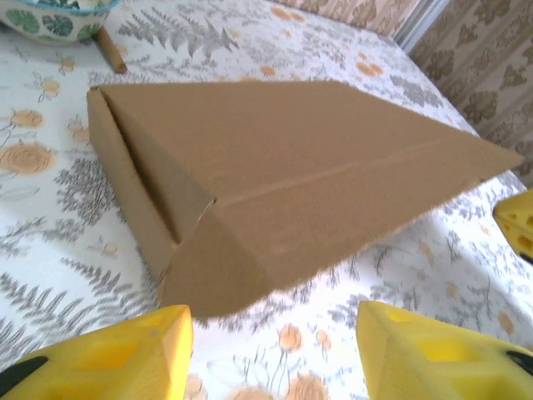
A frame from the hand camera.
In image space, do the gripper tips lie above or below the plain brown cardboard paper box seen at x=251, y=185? In the picture, the gripper tips are below the plain brown cardboard paper box seen at x=251, y=185.
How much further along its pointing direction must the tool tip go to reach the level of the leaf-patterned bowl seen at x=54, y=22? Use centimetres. Around 22.8 centimetres forward.
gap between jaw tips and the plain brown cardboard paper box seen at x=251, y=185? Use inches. roughly 2.9 inches
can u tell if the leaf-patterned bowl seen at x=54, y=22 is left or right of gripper Left, no doubt.
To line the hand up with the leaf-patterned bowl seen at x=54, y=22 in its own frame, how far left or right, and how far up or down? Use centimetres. Move 17.7 centimetres left and 8.8 centimetres up.
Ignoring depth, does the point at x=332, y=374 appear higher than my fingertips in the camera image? No.
